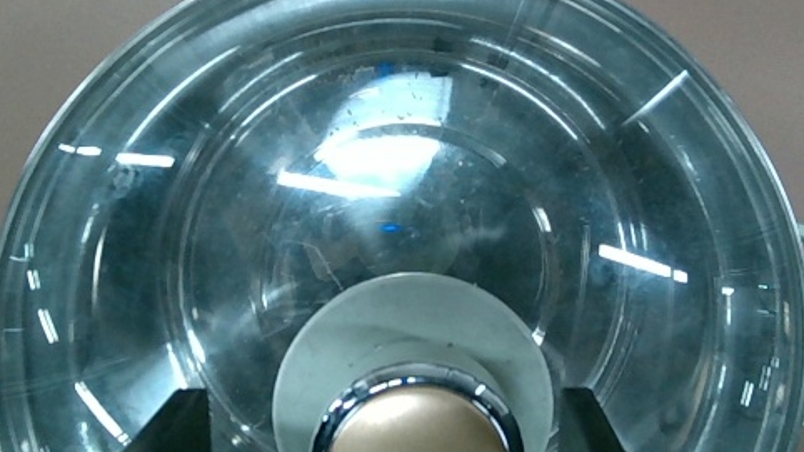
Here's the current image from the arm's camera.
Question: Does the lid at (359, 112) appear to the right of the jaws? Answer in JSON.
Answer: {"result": false}

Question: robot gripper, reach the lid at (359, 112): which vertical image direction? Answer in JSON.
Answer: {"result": "up"}

